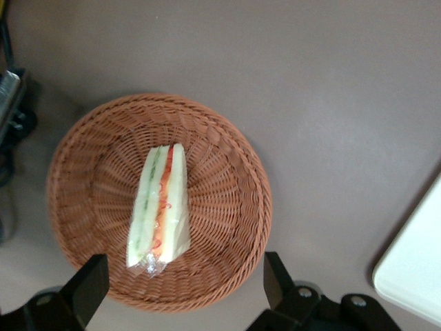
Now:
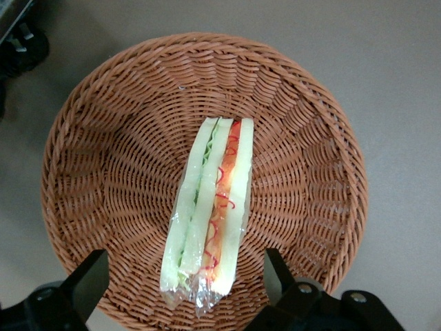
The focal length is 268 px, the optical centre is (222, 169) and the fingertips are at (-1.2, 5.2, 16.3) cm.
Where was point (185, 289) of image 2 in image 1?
[143, 263]
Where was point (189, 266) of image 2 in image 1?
[144, 248]
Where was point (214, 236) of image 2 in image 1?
[158, 227]
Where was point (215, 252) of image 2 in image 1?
[159, 237]
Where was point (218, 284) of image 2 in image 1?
[163, 256]
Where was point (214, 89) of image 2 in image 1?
[155, 126]
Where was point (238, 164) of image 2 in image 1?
[171, 178]
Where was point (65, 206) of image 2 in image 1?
[69, 227]
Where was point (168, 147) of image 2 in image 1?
[131, 172]
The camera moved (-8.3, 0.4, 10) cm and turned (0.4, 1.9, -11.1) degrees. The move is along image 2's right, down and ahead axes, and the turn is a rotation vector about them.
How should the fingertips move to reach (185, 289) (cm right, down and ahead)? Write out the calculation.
Same point in image 1: (143, 263)
Lens distortion: small
Without the rotation = (143, 263) rotated by (-0.4, -1.9, 11.1) degrees = (116, 248)
Shift in x = 116 - 185 = -69 px
Pixels from centre = 116 - 222 = -106 px
Depth = (focal length × move right - pixels from centre × move ahead) / shift = (268 × (-8.3) - (-106) × 10) / (-69) = (-2224.4 - (-1060)) / (-69) = -1164.4 / (-69) = 16.9 cm
Right of the camera = (x - centre x) × depth / focal length = (185 - 222) × 16.9 / 268 = -2.3 cm
Down from the camera = (y - centre y) × depth / focal length = (289 - 169) × 16.9 / 268 = 7.6 cm
Offset = (right, down, depth) - fingertips = (-2.3, 7.6, 16.9) - (-1.2, 5.2, 16.3) = (-1.1, 2.4, 0.6) cm
Between the fingers? no
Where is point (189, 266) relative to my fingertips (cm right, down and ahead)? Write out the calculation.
Same point in image 1: (144, 248)
Lens distortion: small
Without the rotation = (144, 248) rotated by (-0.4, -1.9, 11.1) degrees = (120, 233)
Shift in x = 120 - 189 = -69 px
Pixels from centre = 120 - 222 = -102 px
Depth = (focal length × move right - pixels from centre × move ahead) / shift = (268 × (-8.3) - (-102) × 10) / (-69) = (-2224.4 - (-1020)) / (-69) = -1204.4 / (-69) = 17.5 cm
Right of the camera = (x - centre x) × depth / focal length = (189 - 222) × 17.5 / 268 = -2.2 cm
Down from the camera = (y - centre y) × depth / focal length = (266 - 169) × 17.5 / 268 = 6.3 cm
Offset = (right, down, depth) - fingertips = (-2.2, 6.3, 17.5) - (-1.2, 5.2, 16.3) = (-1.0, 1.1, 1.2) cm
Between the fingers? maybe
